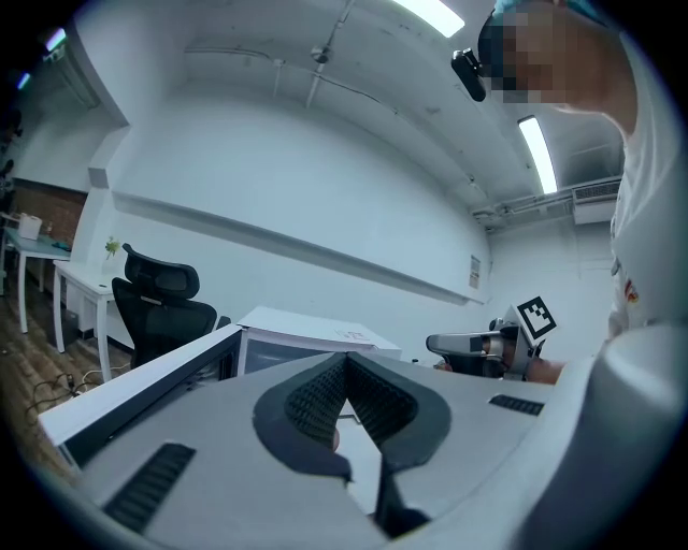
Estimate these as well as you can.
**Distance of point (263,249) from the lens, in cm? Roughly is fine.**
134

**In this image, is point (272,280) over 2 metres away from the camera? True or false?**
false

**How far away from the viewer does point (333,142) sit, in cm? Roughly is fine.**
148

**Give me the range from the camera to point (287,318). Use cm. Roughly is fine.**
51

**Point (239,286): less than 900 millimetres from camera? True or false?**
false

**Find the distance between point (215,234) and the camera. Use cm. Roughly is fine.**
118

